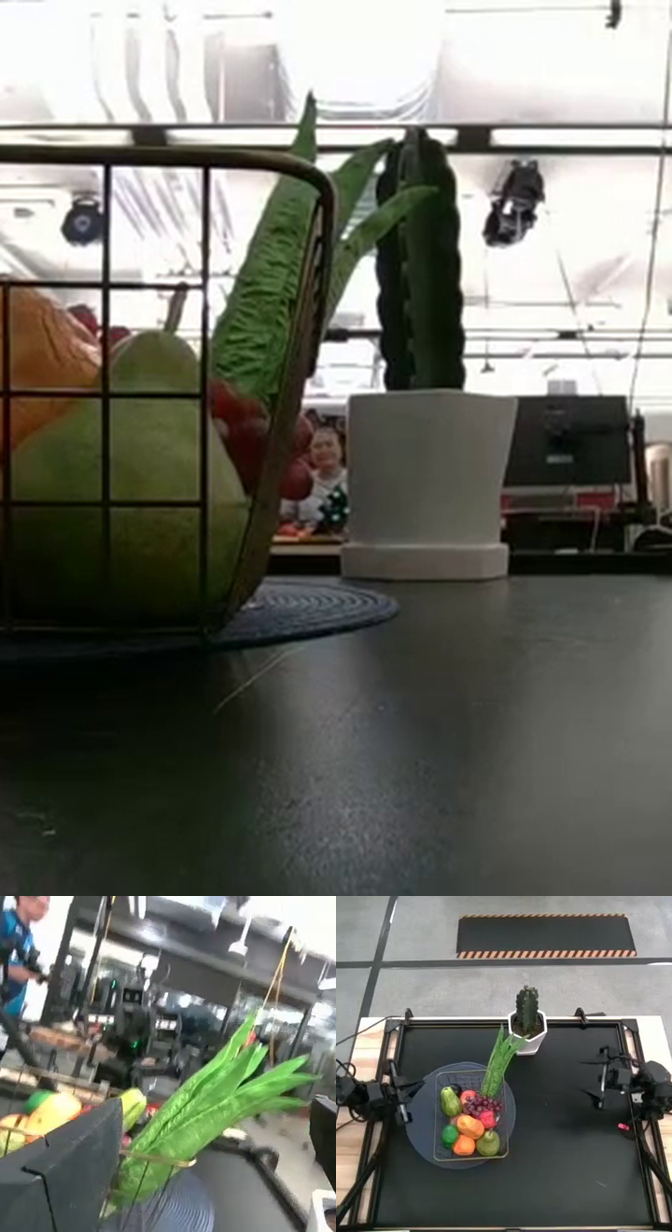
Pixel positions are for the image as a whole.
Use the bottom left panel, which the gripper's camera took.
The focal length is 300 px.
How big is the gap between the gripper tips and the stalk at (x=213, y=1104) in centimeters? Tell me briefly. 20.4 cm from the fingertips.
